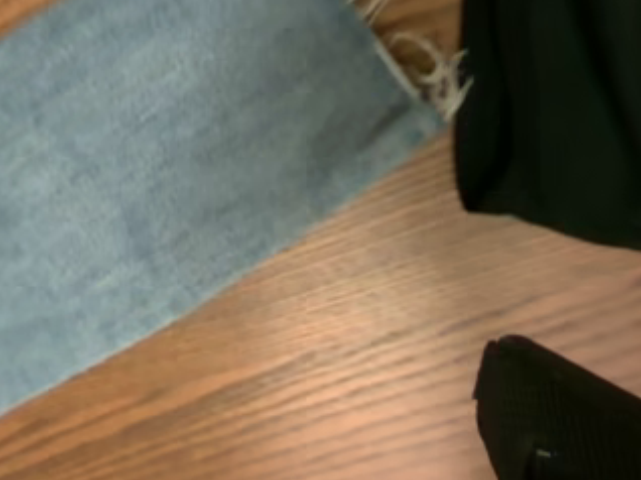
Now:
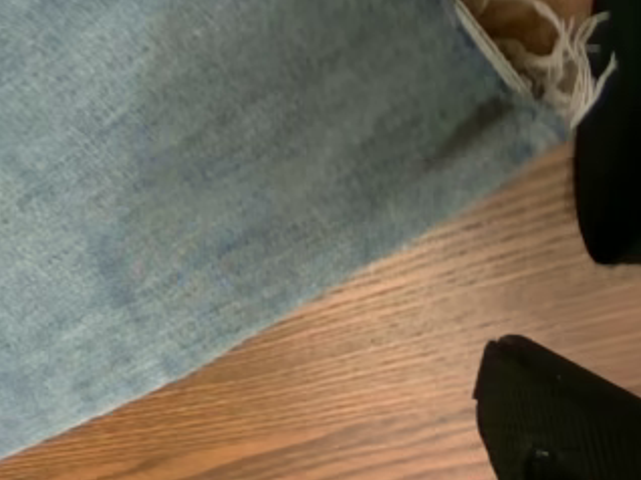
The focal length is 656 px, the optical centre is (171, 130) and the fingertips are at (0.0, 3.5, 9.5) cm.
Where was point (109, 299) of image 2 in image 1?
[133, 253]
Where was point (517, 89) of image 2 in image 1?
[413, 96]
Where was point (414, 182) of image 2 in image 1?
[351, 157]
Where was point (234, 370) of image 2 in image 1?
[223, 309]
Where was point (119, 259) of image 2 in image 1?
[144, 221]
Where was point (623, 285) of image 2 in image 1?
[489, 233]
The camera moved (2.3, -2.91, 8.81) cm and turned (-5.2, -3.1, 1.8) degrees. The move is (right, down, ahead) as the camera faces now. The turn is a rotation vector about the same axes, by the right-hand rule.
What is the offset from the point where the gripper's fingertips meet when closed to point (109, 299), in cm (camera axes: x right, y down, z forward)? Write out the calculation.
In image 1: (133, 253)
Lens distortion: small
With the camera's turn undone = (133, 253) rotated by (5.2, 3.1, -1.8) degrees = (172, 193)
Parallax in y = 193 - 299 = -106 px
Pixels from centre = 193 - 130 = 63 px
Depth = (focal length × move down - pixels from centre × move ahead) / parallax = (656 × (-2.91) - 63 × 8.81) / (-106) = (-1908.96 - 555.03) / (-106) = -2463.99 / (-106) = 23.2 cm
Right of the camera = (x - centre x) × depth / focal length = (109 - 171) × 23.2 / 656 = -2.2 cm
Down from the camera = (y - centre y) × depth / focal length = (299 - 130) × 23.2 / 656 = 6.0 cm
Offset = (right, down, depth) - fingertips = (-2.2, 6.0, 23.2) - (0.0, 3.5, 9.5) = (-2.2, 2.5, 13.7) cm
Between the fingers? no
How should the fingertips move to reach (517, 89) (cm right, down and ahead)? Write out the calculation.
In image 1: (413, 96)
Lens distortion: small
With the camera's turn undone = (413, 96) rotated by (5.2, 3.1, -1.8) degrees = (455, 26)
Parallax in y = 26 - 89 = -63 px
Pixels from centre = 26 - 130 = -104 px
Depth = (focal length × move down - pixels from centre × move ahead) / parallax = (656 × (-2.91) - (-104) × 8.81) / (-63) = (-1908.96 - (-916.24)) / (-63) = -992.72 / (-63) = 15.8 cm
Right of the camera = (x - centre x) × depth / focal length = (517 - 171) × 15.8 / 656 = 8.3 cm
Down from the camera = (y - centre y) × depth / focal length = (89 - 130) × 15.8 / 656 = -1.0 cm
Offset = (right, down, depth) - fingertips = (8.3, -1.0, 15.8) - (0.0, 3.5, 9.5) = (8.3, -4.5, 6.3) cm
Between the fingers? no
